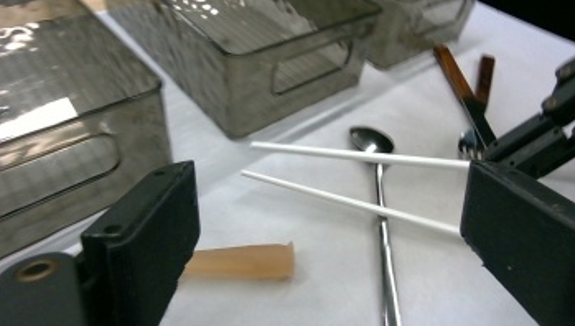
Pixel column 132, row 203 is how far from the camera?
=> 0.075 m
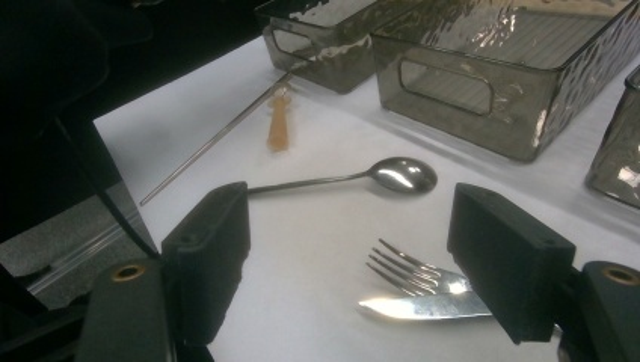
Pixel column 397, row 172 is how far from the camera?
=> 0.258 m
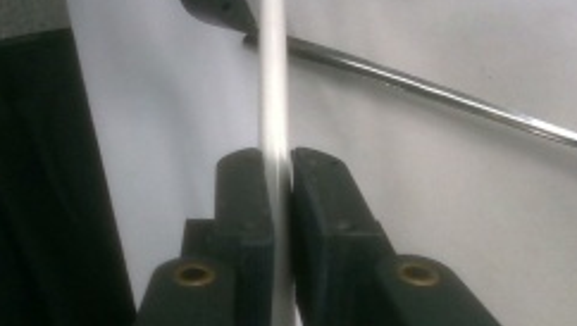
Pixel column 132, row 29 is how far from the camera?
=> 0.202 m
